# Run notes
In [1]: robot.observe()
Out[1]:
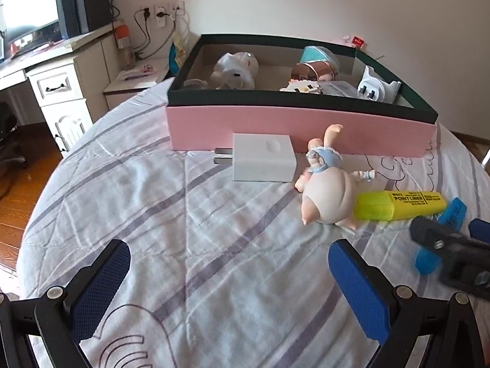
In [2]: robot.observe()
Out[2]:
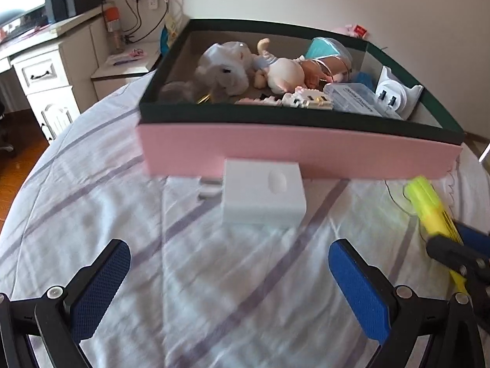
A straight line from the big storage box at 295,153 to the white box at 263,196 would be 39 mm long.
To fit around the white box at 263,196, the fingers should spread 50 mm.
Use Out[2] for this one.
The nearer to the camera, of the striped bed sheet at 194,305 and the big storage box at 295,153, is the striped bed sheet.
